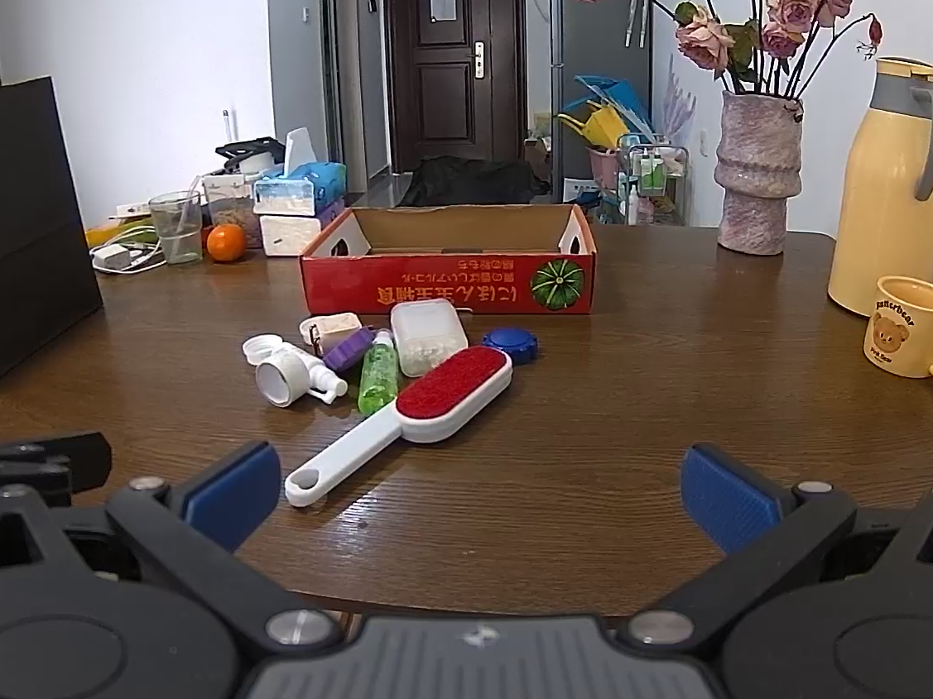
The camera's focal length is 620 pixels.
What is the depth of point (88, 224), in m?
3.295
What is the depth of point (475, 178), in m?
2.180
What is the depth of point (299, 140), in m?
0.895
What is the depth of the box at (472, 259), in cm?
68.5
